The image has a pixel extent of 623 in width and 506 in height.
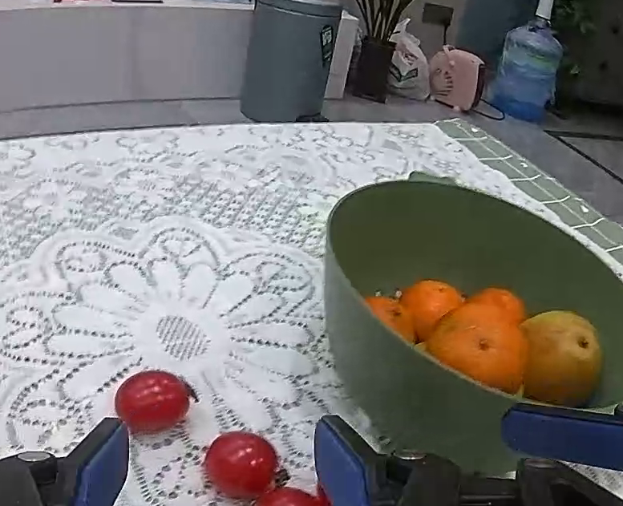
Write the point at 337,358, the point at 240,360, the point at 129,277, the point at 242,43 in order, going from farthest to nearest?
1. the point at 242,43
2. the point at 129,277
3. the point at 240,360
4. the point at 337,358

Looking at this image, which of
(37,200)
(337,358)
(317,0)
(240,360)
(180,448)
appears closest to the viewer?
(180,448)

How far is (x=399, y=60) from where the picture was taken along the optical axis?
220.8 centimetres

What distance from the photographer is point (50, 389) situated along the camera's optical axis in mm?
279

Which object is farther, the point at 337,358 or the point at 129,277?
the point at 129,277

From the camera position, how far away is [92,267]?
36.8 centimetres

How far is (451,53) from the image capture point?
7.467 feet

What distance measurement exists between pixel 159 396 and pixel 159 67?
5.294 feet

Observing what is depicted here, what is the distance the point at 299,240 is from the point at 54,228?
181mm

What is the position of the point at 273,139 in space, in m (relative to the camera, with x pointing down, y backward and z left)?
(-0.116, -0.607, 0.037)

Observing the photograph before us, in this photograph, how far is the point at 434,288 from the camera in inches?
14.24

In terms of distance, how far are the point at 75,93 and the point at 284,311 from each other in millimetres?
1487

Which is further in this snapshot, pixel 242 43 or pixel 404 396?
pixel 242 43

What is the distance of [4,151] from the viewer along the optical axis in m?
0.48

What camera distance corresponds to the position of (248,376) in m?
0.32

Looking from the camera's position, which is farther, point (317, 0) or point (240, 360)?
point (317, 0)

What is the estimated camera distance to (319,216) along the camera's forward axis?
48.7 cm

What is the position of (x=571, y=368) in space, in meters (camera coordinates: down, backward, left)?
(0.060, -0.300, -0.143)

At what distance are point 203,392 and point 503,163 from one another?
0.54 m

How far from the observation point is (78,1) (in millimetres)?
1517

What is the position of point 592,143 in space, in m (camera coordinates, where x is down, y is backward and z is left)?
(-0.521, -2.574, -1.333)

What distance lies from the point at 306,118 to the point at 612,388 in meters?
1.58

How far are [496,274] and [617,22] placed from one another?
9.657 ft
